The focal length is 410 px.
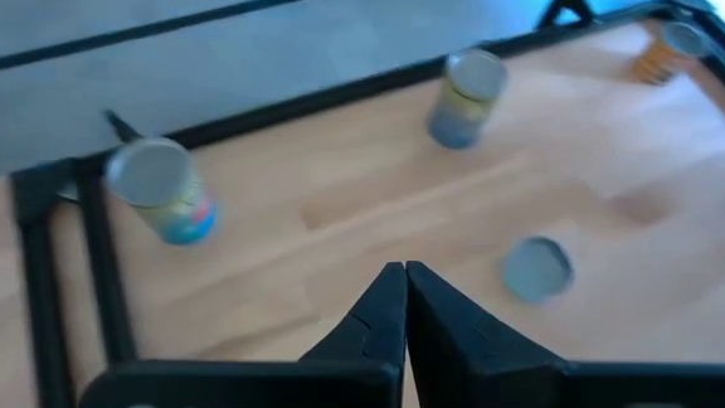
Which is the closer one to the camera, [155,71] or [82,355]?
[82,355]

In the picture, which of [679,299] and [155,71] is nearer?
[679,299]

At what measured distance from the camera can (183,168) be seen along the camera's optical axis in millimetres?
361

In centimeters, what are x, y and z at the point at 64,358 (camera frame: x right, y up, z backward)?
(-26.6, -13.8, -35.8)

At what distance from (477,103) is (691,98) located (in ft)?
1.288

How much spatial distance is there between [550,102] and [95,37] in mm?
1799

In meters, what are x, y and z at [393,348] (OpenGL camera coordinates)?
(0.005, -0.022, -0.062)

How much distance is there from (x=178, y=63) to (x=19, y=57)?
588mm

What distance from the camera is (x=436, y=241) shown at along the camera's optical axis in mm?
454

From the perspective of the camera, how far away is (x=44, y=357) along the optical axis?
349mm

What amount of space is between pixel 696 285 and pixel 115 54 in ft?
6.254

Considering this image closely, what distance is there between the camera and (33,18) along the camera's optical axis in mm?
1650

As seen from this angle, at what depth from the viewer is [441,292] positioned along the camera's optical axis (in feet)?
0.277

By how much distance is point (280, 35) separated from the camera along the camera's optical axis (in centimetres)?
173.3

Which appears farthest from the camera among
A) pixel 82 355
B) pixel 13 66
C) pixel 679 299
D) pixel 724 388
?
pixel 13 66

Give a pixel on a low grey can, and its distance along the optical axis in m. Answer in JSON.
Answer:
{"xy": [539, 267], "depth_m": 0.424}

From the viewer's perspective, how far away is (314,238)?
0.442m

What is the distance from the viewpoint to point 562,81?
58.1 centimetres
